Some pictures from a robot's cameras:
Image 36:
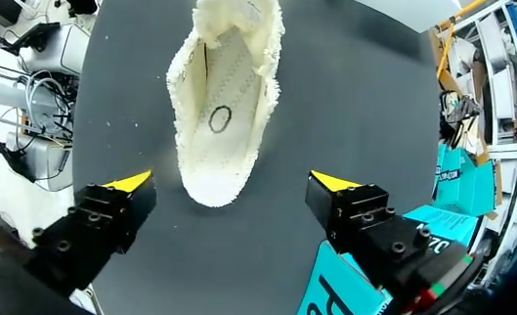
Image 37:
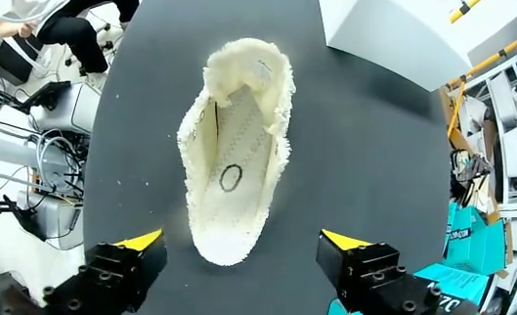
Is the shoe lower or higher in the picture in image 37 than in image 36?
lower
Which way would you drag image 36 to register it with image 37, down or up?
down
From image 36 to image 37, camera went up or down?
up
